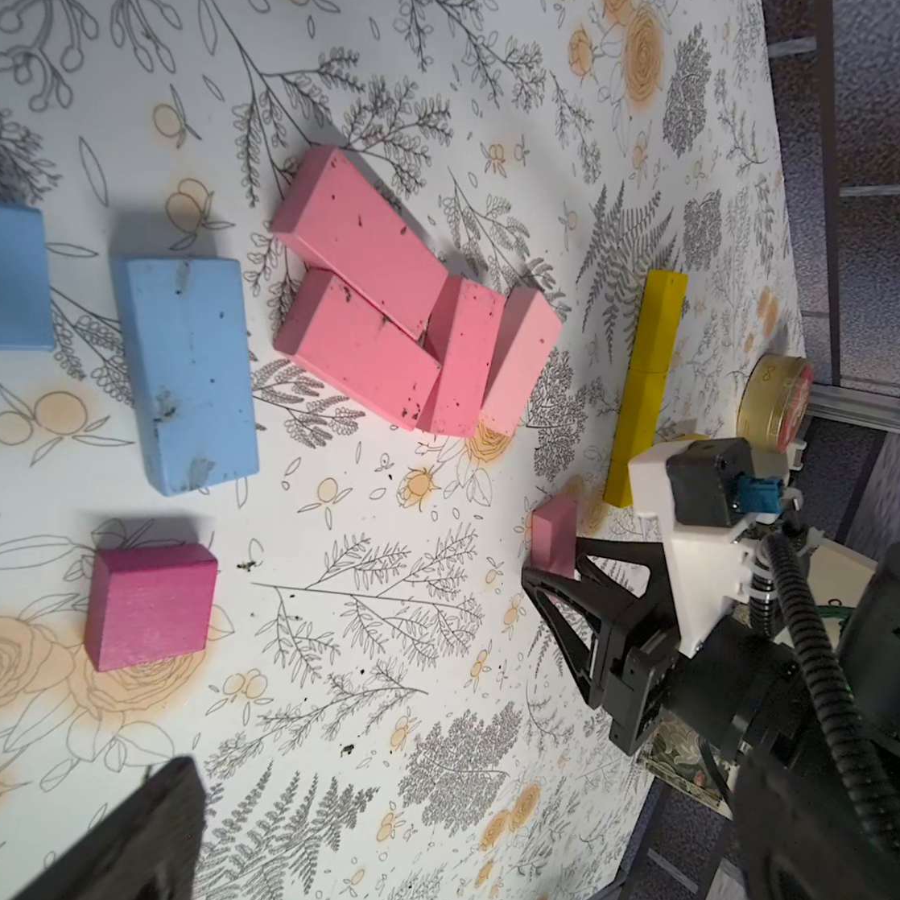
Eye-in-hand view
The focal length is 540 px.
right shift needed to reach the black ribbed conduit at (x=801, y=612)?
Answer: yes
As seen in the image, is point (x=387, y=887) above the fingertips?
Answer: no
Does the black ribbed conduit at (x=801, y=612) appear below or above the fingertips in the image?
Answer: above
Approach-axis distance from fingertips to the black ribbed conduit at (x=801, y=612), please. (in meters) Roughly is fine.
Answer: 0.06 metres
